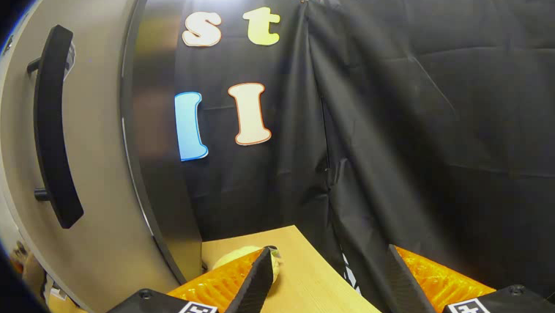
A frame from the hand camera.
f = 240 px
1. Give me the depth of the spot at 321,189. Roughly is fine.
108 centimeters
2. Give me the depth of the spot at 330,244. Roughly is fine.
105 centimeters
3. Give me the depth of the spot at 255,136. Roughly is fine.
105 centimeters
